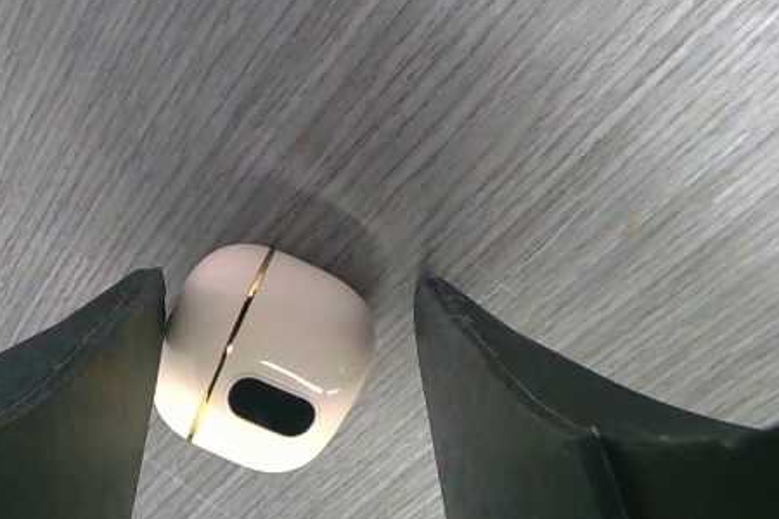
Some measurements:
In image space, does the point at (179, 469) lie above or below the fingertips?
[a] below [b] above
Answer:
[a]
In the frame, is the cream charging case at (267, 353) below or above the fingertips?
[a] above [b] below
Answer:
[b]
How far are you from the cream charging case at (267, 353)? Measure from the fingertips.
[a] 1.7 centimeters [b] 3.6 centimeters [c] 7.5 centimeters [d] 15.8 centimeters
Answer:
[a]
